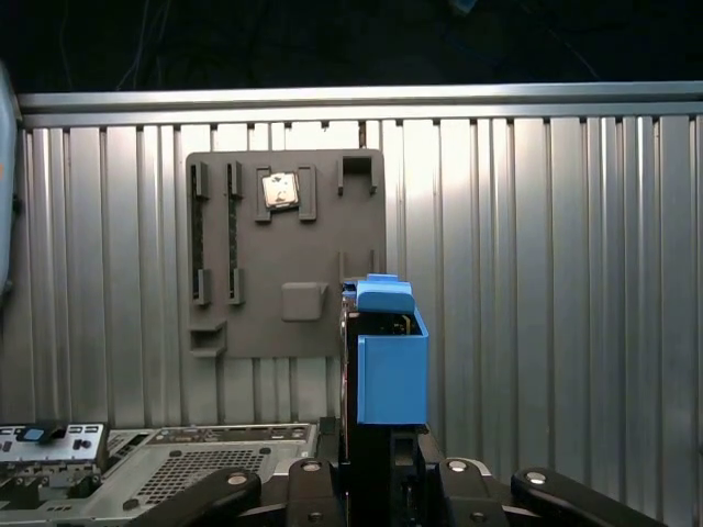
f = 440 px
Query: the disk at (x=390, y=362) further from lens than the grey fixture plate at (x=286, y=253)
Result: no
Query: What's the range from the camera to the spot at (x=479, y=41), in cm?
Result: 128.2 cm
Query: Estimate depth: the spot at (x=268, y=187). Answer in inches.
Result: 17.5 in
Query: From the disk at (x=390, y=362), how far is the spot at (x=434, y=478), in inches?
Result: 1.2 in
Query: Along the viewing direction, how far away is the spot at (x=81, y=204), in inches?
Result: 18.2 in
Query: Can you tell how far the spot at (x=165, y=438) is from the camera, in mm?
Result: 425 mm
